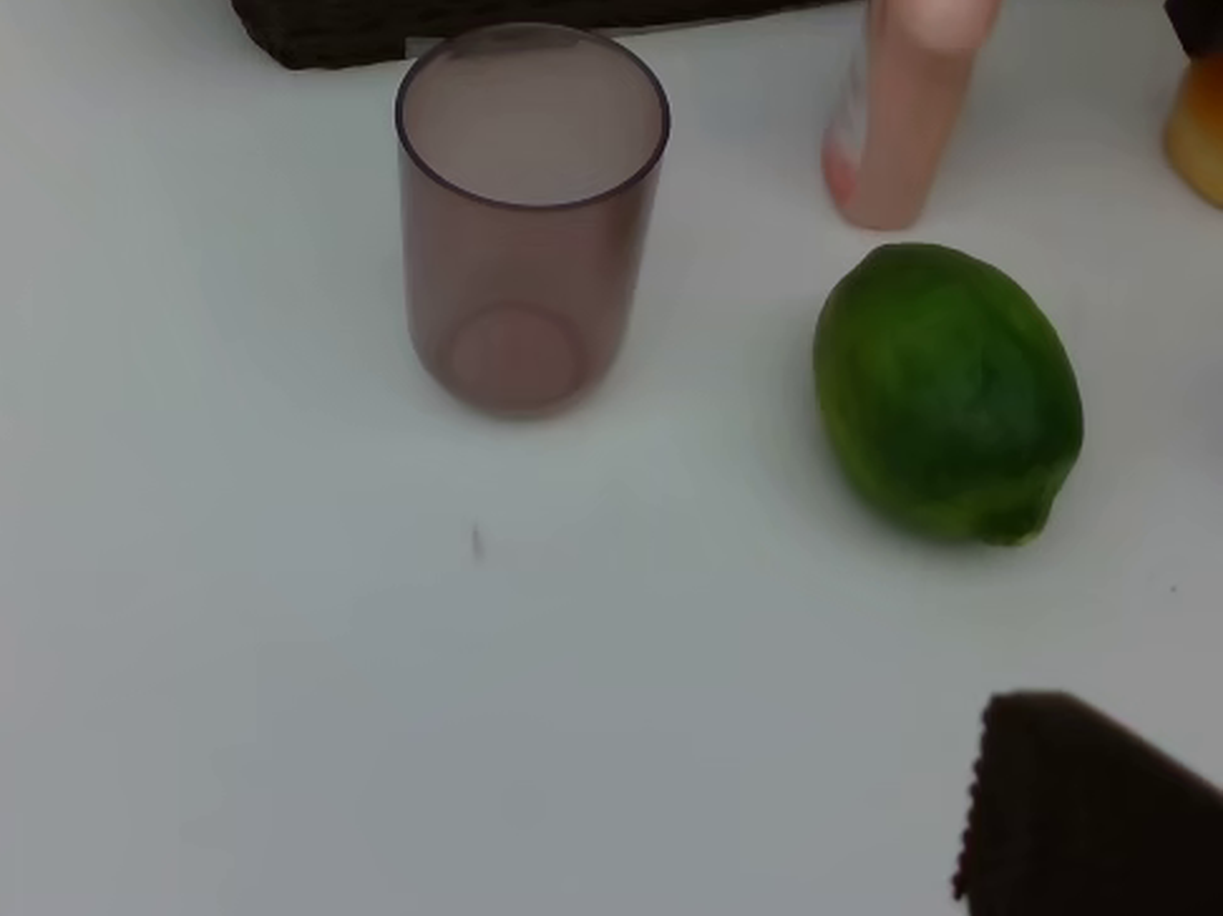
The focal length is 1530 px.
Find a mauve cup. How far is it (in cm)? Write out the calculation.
Location: (532, 129)
Opposite edges: (532, 26), (532, 413)
Size in the image = 413 - 26 = 387 px
Actual size ~ 11.4 cm
Depth = focal length * actual size / size in the image = 1530 * 11.4 / 387 = 45.1 cm
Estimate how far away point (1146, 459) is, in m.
0.455
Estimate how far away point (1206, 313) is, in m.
0.491
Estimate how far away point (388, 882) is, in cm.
37.5
